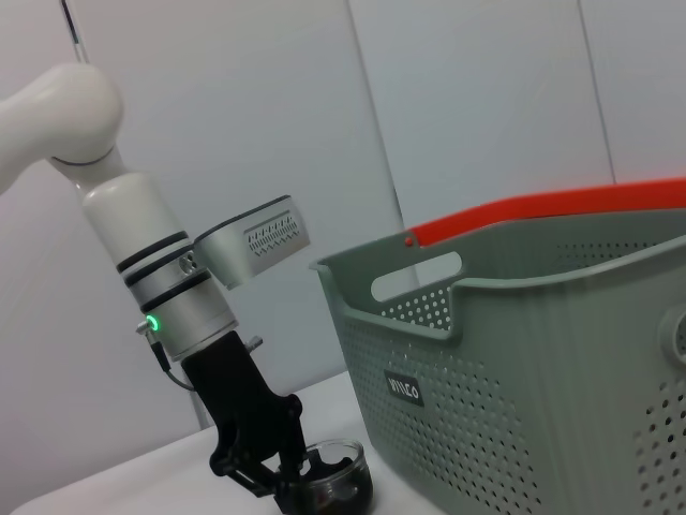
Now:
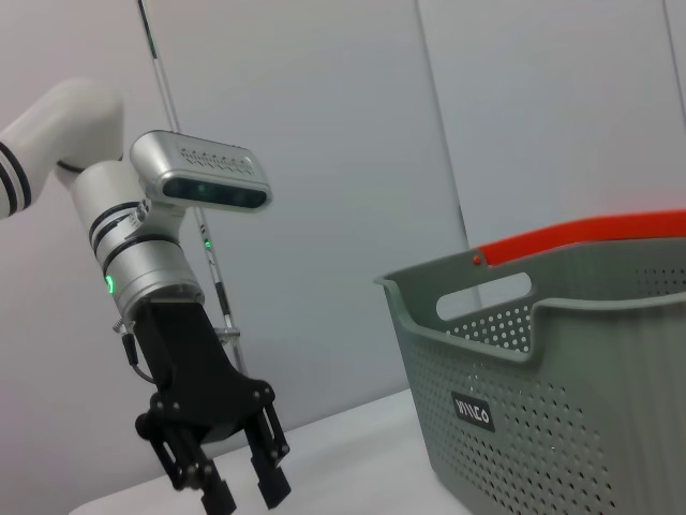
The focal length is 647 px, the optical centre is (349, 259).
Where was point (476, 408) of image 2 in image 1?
[407, 385]
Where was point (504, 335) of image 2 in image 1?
[437, 313]
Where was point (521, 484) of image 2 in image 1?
[450, 454]
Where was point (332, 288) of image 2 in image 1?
[271, 273]
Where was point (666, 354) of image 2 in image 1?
[570, 327]
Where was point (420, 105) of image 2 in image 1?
[351, 89]
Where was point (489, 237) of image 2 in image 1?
[422, 218]
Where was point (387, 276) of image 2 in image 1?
[321, 261]
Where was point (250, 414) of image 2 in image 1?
moved
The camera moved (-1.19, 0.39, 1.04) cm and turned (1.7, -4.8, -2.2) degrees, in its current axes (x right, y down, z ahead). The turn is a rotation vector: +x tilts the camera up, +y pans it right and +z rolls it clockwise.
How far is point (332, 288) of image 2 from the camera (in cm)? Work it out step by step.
In image 1: (271, 273)
Lens distortion: small
Without the rotation = (271, 273) rotated by (-1.7, 4.8, 2.2) degrees = (325, 290)
Disparity in x = 325 − 332 = -7 px, too small to triangulate
Depth by eye ≈ 91.7 cm
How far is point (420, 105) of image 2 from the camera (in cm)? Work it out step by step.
In image 1: (351, 89)
Lens distortion: small
Without the rotation = (351, 89) rotated by (-1.7, 4.8, 2.2) degrees = (411, 110)
Disparity in x = 411 − 420 = -9 px, too small to triangulate
Depth by eye ≈ 94.3 cm
